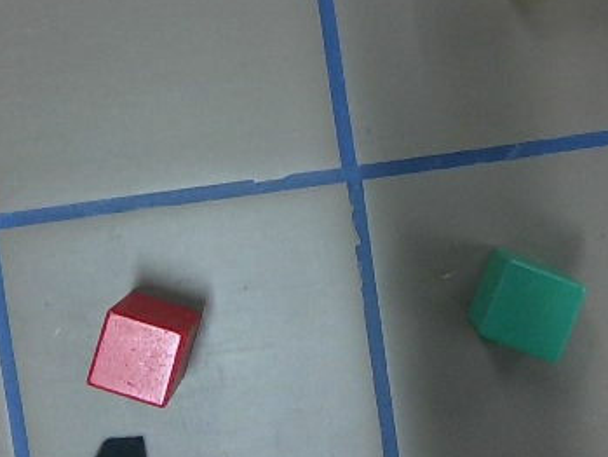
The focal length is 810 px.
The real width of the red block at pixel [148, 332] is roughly 52 mm.
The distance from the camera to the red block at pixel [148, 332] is 475 mm.
